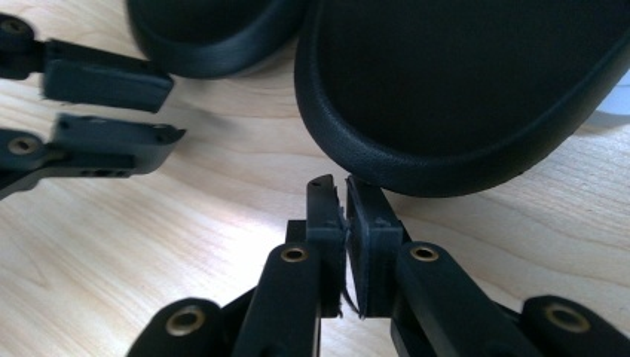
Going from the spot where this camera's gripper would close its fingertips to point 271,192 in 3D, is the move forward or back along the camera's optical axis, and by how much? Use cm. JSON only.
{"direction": "forward", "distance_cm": 2.9}

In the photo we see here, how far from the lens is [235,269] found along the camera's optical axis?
0.143 metres

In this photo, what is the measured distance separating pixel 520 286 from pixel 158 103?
158mm

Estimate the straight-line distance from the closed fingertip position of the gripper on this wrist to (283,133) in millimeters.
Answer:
46

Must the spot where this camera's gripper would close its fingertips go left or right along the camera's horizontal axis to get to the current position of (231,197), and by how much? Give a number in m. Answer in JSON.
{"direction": "left", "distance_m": 0.047}

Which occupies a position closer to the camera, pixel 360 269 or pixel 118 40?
pixel 360 269

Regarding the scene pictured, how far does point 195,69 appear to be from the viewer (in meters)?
0.119

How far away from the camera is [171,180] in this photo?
15.7 centimetres

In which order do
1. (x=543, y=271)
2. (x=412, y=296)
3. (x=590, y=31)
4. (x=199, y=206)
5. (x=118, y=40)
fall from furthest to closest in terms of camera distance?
(x=118, y=40) → (x=199, y=206) → (x=543, y=271) → (x=590, y=31) → (x=412, y=296)

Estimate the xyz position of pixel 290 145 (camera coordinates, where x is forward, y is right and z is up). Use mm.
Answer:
(141, -10, 14)

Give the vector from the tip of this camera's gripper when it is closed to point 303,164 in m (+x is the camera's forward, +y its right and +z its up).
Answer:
(0.026, -0.013, 0.012)

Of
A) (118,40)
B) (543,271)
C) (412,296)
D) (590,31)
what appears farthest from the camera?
(118,40)

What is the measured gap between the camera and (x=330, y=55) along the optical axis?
104 millimetres

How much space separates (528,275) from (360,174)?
7.7 cm

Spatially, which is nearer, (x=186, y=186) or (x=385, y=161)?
(x=385, y=161)

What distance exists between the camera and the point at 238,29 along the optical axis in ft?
0.367

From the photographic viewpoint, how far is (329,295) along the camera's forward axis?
7.4cm

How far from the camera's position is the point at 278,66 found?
5.76 inches

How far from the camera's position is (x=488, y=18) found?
3.60 inches

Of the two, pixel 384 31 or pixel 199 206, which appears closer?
pixel 384 31

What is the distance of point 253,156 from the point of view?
146 millimetres

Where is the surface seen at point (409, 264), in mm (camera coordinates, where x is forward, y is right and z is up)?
(63, 19, -17)

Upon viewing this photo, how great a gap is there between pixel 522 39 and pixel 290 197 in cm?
9.6

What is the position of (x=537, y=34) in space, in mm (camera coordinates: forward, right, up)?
(87, 60, 39)

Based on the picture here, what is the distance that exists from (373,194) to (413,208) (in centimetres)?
4.7

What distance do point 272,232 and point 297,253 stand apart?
7.4 cm
